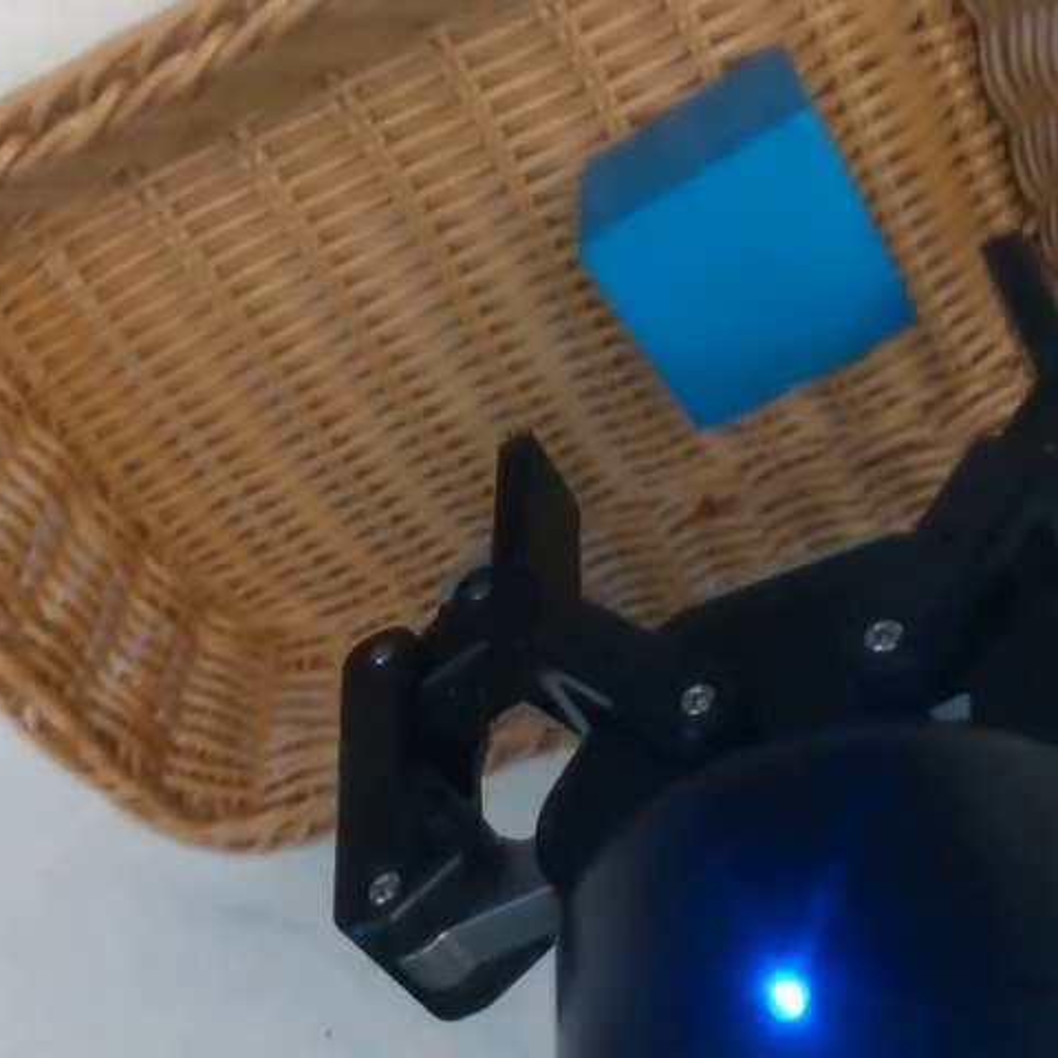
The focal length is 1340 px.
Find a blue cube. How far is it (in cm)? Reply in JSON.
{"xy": [743, 241], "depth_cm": 25.2}
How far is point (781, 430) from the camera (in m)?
0.340
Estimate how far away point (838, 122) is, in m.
0.299
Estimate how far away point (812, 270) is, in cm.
25.5
